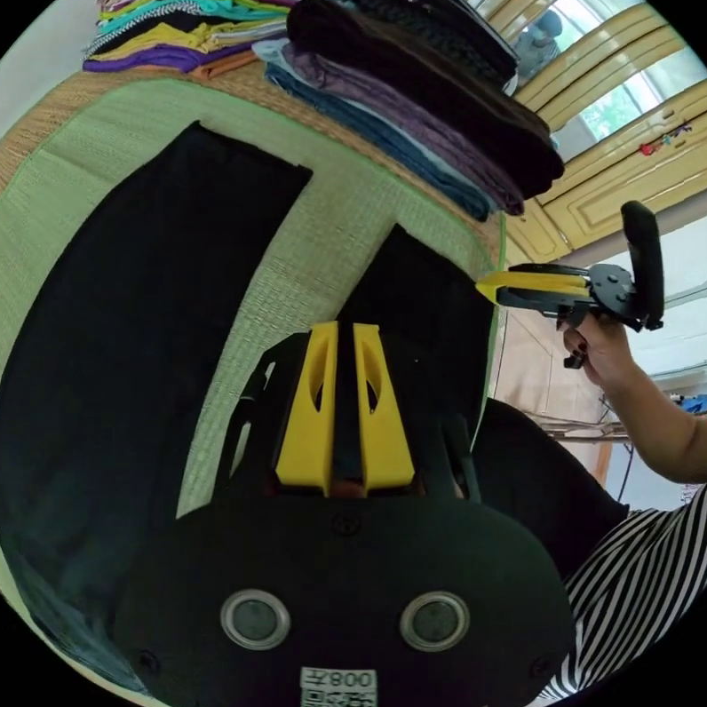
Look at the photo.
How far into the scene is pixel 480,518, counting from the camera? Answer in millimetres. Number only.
49

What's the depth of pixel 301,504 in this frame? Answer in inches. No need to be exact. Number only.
2

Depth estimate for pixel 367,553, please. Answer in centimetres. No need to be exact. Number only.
4

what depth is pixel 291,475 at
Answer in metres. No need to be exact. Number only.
0.06

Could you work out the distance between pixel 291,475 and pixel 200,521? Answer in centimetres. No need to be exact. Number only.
3

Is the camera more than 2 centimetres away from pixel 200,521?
Yep.

